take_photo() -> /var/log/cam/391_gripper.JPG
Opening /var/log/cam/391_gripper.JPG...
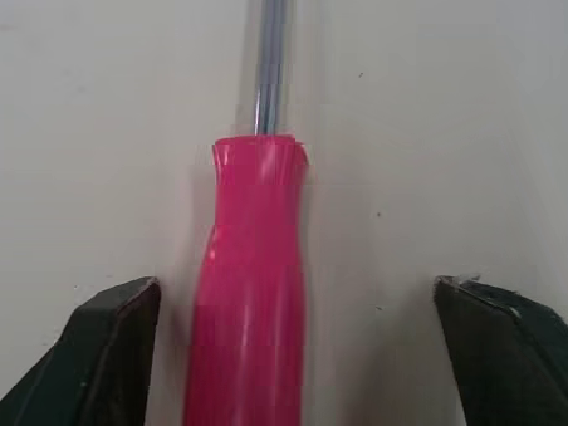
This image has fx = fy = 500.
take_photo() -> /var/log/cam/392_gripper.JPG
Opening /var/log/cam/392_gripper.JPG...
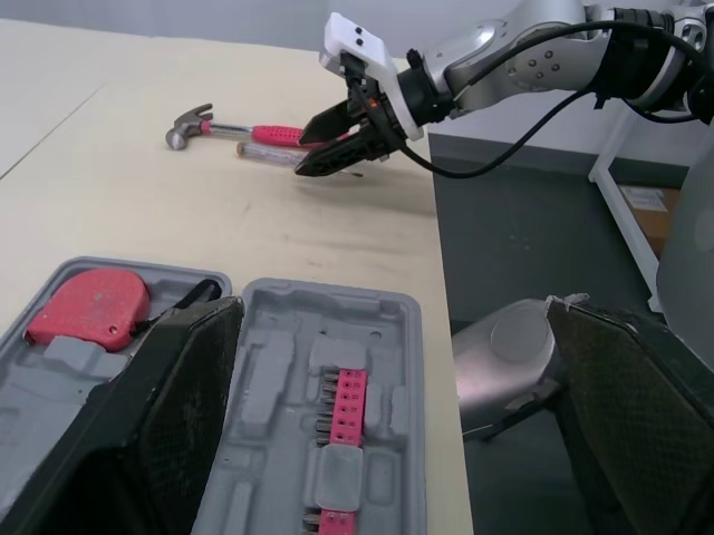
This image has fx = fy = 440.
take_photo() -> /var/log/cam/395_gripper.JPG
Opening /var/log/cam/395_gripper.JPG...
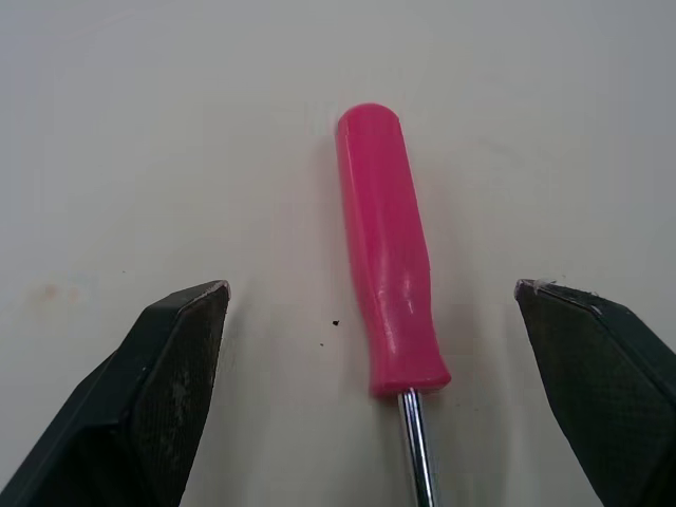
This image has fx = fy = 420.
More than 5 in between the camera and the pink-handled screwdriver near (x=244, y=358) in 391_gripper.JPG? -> no
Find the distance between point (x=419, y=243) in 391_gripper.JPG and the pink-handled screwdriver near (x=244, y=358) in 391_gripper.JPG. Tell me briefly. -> Estimated: 1.7 in.
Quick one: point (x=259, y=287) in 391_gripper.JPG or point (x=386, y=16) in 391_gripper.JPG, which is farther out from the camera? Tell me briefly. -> My answer is point (x=386, y=16) in 391_gripper.JPG.
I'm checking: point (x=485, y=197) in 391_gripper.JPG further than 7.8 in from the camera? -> no
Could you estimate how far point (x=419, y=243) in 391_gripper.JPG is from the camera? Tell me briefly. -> Looks like 4.1 in.
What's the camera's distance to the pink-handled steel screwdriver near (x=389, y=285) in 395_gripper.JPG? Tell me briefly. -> 4.1 in from the camera.
